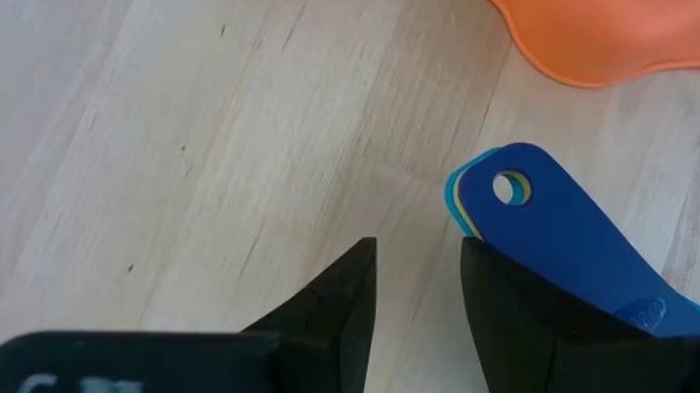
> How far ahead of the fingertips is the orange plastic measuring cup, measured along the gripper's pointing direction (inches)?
1.6 inches
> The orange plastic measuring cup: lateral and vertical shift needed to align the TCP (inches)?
right: 2.6 inches, up: 2.4 inches
